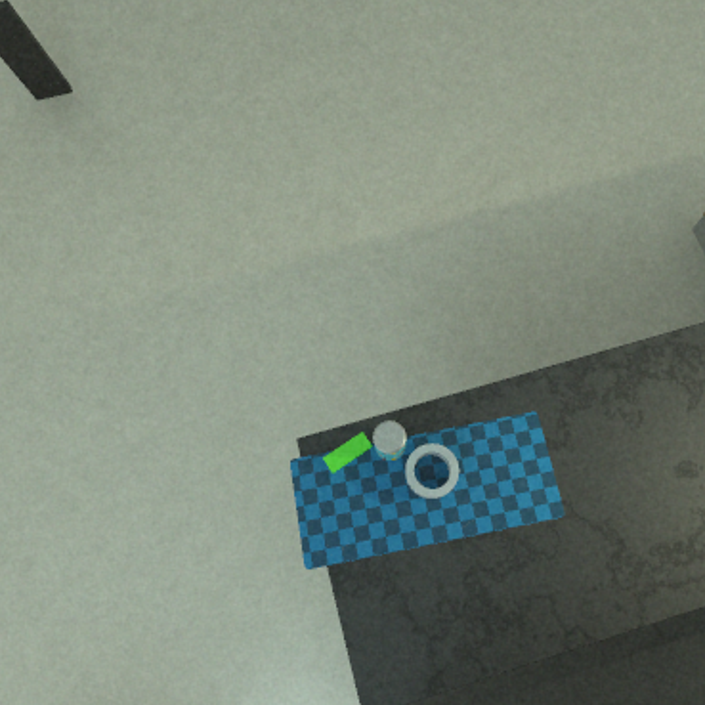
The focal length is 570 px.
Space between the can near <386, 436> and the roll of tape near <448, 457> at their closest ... 1.7cm
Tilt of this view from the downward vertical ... 18 deg
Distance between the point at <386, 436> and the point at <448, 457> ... 14.9cm
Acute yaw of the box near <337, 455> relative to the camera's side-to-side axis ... 33 deg
